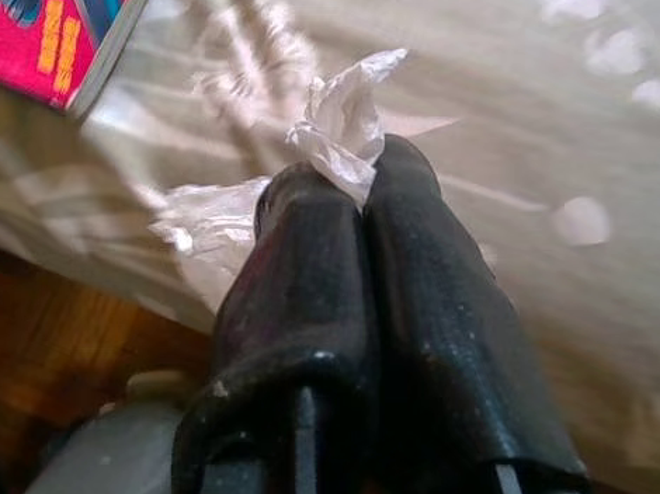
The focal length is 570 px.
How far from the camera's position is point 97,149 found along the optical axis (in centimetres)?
24.7

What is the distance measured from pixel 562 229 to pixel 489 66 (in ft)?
0.265

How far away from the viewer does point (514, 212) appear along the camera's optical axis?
24.6 centimetres

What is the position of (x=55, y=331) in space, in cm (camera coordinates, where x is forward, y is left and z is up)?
(68.4, 33.6, -10.4)

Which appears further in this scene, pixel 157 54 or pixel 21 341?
pixel 21 341

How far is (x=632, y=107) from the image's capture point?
0.250 meters

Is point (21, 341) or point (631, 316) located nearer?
point (631, 316)

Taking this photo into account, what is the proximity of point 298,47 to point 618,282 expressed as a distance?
0.178m

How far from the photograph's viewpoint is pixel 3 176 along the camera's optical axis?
0.847ft

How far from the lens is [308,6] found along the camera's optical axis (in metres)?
0.247

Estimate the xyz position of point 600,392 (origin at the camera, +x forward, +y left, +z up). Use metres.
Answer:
(0.250, -0.122, -0.065)

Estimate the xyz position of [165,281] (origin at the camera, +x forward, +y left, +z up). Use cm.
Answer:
(27.0, 8.0, -1.7)

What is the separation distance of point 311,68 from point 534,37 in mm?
105

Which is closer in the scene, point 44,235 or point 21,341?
point 44,235

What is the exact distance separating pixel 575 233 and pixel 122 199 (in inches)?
8.06

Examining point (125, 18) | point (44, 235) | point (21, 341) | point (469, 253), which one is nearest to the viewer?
point (469, 253)

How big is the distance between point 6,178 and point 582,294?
0.883 feet

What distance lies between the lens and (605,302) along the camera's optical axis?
0.245 metres

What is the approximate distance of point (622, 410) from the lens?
0.818 ft

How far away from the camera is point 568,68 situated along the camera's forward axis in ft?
0.820

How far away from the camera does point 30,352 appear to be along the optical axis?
0.684 metres

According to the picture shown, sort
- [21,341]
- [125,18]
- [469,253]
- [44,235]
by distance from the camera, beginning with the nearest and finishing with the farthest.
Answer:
[469,253]
[125,18]
[44,235]
[21,341]

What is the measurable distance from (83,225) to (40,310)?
495mm
